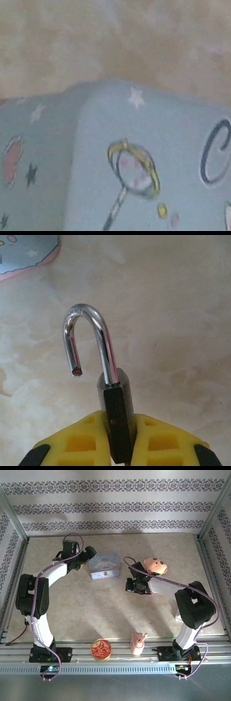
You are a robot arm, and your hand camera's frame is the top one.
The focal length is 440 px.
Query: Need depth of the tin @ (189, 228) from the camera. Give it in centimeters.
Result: about 14.3 centimetres
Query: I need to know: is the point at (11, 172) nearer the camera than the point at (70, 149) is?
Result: no
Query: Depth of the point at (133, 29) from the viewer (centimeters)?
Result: about 22.4 centimetres
